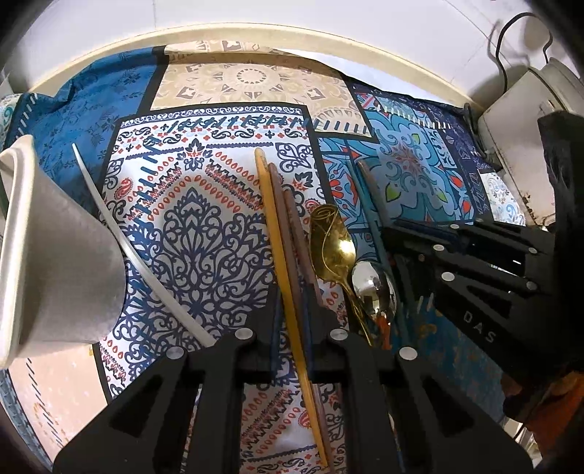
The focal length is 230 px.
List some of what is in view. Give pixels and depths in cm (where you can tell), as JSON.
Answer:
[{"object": "white appliance", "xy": [522, 120]}, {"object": "white cup", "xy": [55, 262]}, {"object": "gold spoon", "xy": [333, 247], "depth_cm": 13.5}, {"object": "white chopstick", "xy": [124, 237], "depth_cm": 11.3}, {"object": "silver spoon", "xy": [376, 288], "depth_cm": 14.4}]

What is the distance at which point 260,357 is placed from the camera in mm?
72

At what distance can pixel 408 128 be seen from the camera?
0.216 metres

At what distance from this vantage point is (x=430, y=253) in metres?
0.113

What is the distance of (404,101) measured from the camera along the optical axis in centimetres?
23.9

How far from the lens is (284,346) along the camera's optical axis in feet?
0.397

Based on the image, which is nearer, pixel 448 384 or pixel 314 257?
pixel 448 384

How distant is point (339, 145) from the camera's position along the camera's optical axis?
0.584ft

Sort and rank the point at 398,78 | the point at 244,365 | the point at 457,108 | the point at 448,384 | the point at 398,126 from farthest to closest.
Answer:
1. the point at 457,108
2. the point at 398,78
3. the point at 398,126
4. the point at 244,365
5. the point at 448,384

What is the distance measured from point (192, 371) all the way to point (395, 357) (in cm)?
7.2

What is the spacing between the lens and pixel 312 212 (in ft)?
0.451

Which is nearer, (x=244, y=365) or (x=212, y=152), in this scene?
(x=244, y=365)

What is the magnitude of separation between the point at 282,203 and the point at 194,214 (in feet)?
0.190

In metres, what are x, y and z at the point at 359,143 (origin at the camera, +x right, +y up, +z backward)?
(0.060, 0.082, -0.184)

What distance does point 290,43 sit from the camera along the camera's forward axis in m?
0.186

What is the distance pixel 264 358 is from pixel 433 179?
228mm

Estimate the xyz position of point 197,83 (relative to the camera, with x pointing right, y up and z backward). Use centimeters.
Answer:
(-9.3, 14.8, -16.8)

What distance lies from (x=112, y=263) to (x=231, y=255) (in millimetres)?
73
